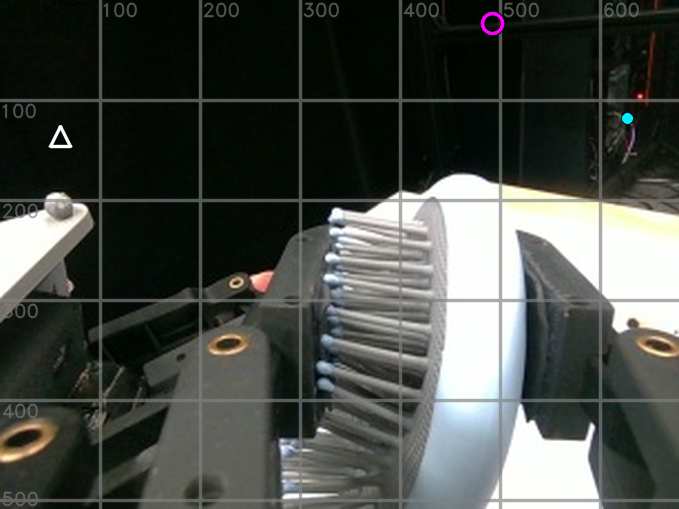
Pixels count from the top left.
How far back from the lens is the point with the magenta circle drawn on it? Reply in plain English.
That's 122cm.
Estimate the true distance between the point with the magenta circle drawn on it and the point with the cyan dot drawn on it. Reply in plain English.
It's about 81cm.
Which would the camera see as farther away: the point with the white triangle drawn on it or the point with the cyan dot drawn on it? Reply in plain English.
The point with the cyan dot drawn on it is further.
